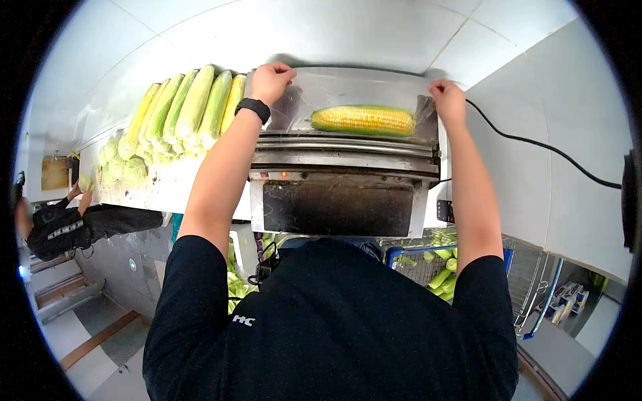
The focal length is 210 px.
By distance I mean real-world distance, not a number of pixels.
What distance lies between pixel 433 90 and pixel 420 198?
0.914 ft

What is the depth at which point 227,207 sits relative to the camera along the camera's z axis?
0.935ft

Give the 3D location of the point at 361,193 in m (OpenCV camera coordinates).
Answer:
(0.090, -0.018, 0.508)

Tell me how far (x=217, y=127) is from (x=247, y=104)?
15.6 cm

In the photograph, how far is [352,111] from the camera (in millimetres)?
387

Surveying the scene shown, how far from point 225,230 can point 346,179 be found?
0.318m

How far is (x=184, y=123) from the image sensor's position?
35.9 cm

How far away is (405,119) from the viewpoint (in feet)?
1.250

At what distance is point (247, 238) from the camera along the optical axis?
130.7cm

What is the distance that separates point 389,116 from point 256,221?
0.422 meters

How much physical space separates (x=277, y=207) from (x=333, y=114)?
266mm

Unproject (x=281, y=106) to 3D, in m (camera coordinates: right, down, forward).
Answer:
(-0.108, -0.237, 0.468)

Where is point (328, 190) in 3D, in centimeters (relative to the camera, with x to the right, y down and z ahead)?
(0.8, -2.6, 50.8)

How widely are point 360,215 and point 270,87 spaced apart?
1.193 feet

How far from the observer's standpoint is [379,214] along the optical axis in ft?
1.685

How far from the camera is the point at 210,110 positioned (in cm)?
39.8

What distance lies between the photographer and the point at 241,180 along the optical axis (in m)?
0.321

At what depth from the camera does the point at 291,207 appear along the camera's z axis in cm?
51.4
